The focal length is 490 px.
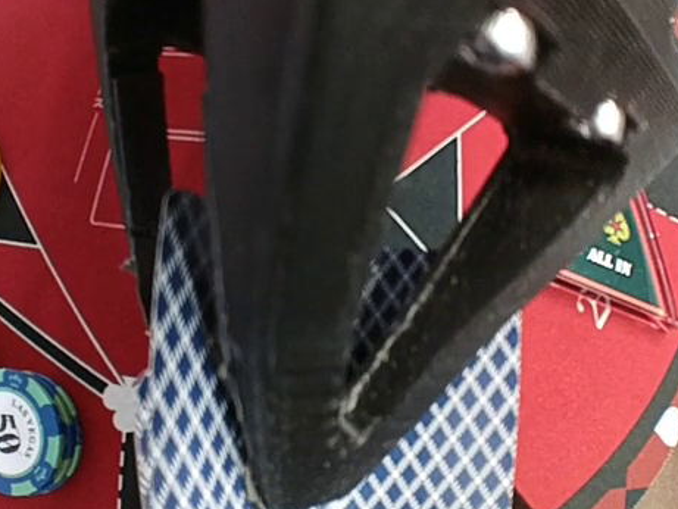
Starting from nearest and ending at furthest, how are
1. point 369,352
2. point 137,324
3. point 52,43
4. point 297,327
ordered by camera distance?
1. point 297,327
2. point 369,352
3. point 137,324
4. point 52,43

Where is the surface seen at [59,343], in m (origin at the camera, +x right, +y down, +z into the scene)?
(-0.091, 0.029, 0.142)

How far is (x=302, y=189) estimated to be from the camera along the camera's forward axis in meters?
0.035

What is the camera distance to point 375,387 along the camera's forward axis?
0.064 m

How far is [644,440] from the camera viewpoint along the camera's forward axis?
0.145 metres

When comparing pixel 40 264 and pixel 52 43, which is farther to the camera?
pixel 52 43

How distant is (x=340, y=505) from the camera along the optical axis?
0.210ft

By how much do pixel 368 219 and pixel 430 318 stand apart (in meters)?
0.027

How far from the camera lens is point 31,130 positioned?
0.530ft

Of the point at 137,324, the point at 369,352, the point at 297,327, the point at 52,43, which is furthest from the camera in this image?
the point at 52,43

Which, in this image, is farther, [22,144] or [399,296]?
[22,144]

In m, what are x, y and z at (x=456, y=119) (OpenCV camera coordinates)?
(0.043, -0.050, 0.174)

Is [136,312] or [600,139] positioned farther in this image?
[136,312]

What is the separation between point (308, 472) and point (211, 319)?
0.077 ft

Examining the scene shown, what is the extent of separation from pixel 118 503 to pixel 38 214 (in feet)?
0.330

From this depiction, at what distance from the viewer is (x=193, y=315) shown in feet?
0.204

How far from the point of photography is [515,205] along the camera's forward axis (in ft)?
0.205

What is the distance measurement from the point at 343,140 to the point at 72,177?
0.157m

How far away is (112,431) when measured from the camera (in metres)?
0.136

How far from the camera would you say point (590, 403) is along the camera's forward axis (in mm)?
148

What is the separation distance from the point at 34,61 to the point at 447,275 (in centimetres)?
19.6

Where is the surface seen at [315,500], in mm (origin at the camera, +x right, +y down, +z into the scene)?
(-3, 34, 63)

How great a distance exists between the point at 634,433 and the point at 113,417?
0.174m
